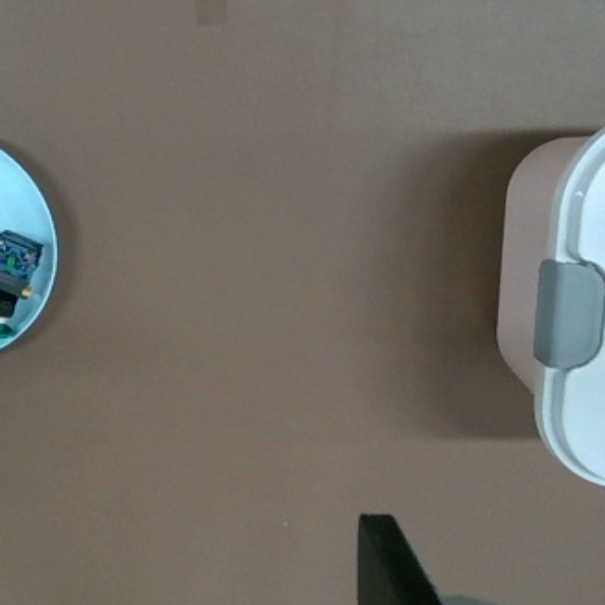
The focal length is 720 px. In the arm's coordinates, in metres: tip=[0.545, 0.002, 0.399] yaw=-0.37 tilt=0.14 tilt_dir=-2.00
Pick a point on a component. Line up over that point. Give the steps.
Component: pixel (8, 285)
Where the gripper would land: (187, 223)
Offset right in the picture: about -0.136 m
Offset up in the picture: about -0.040 m
Picture right, in the arm's axes = (cos(yaw), sin(yaw)) = (cos(-0.37), sin(-0.37)) = (0.932, -0.362)
Picture up, in the arm's axes = (-sin(yaw), cos(yaw)) = (0.362, 0.932)
Move = offset right * picture right + offset up * picture up = -0.136 * (0.932, -0.362) + (-0.040) * (0.362, 0.932) = (-0.141, 0.012) m
Goal = tip + move = (0.545, 0.002) + (-0.141, 0.012) = (0.404, 0.014) m
Length of the move = sqrt((-0.141)^2 + 0.012^2) = 0.142 m
Lined up before the move (within 0.02 m)? 0.142 >= 0.02, so no
